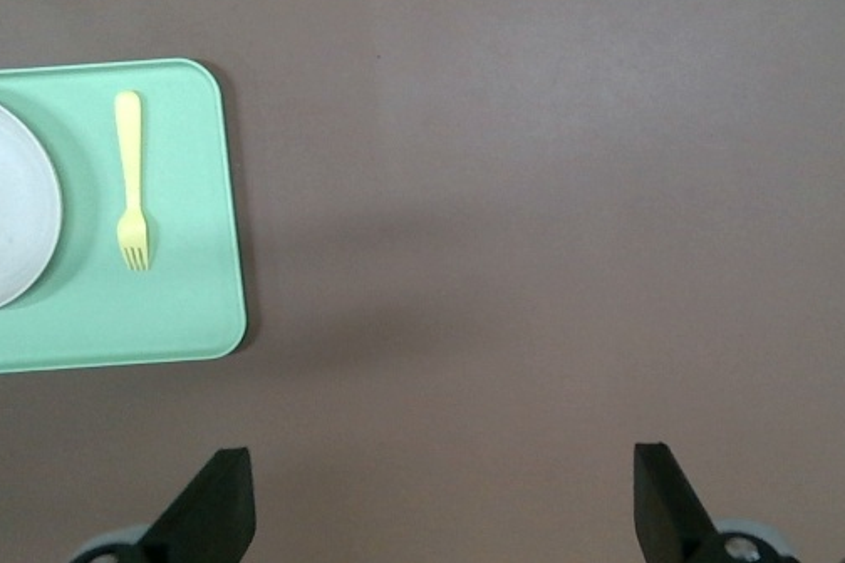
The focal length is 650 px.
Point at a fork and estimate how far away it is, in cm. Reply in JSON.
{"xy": [126, 103], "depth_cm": 55.7}
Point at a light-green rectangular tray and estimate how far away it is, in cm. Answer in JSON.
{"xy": [93, 312], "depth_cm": 58.1}
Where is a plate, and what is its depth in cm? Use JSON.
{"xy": [4, 195], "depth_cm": 56.5}
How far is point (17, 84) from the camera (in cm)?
55.6
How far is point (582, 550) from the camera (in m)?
0.617
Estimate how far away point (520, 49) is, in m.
0.561
